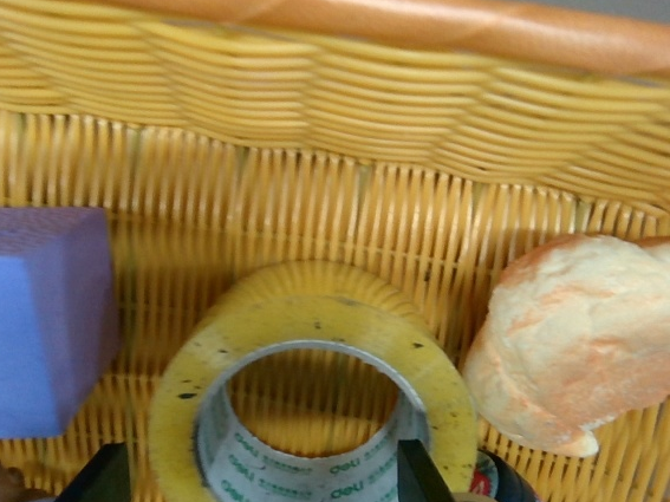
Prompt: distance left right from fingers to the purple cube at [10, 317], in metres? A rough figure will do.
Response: 0.07 left

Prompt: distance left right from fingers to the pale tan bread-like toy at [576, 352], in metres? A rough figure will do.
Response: 0.10 right

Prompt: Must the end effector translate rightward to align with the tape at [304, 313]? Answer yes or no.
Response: yes

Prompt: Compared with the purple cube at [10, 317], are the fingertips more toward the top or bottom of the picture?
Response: bottom

